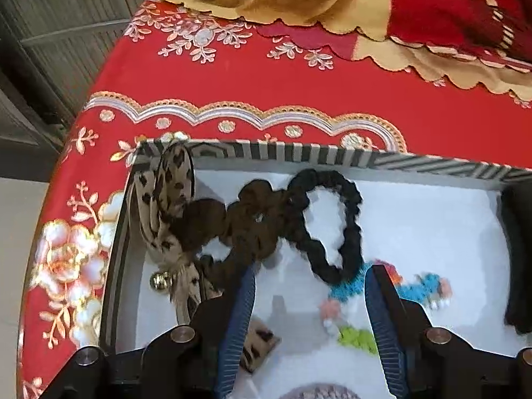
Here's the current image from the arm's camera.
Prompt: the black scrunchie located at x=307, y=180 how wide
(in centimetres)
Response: 4.5 centimetres

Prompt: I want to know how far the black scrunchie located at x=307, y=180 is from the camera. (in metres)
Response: 0.200 metres

